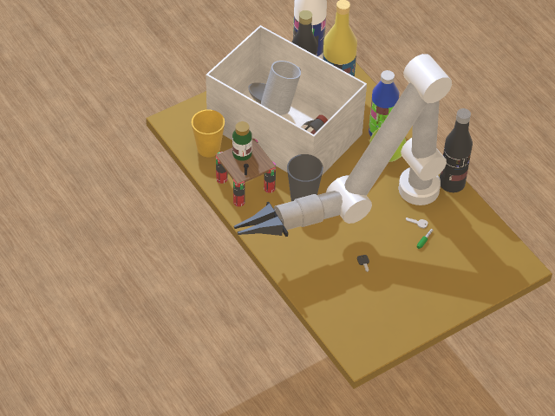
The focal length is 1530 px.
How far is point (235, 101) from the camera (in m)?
3.42
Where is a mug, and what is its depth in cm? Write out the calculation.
Location: (281, 87)
Opposite edges: (273, 111), (288, 62)
Size in the image = √((288 - 273)² + (111 - 62)²) = 51 px
Actual size ≈ 11.5 cm
Depth = focal length · actual size / size in the image = 1530 · 11.5 / 51 = 345.0 cm
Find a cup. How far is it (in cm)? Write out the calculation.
Location: (208, 132)
Opposite edges: (208, 109), (208, 156)
Size in the image = 156 - 109 = 47 px
Actual size ≈ 10.6 cm
Depth = focal length · actual size / size in the image = 1530 · 10.6 / 47 = 345.1 cm
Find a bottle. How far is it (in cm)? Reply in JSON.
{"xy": [382, 100], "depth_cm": 343.3}
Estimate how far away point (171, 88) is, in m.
4.74
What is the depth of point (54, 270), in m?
4.29
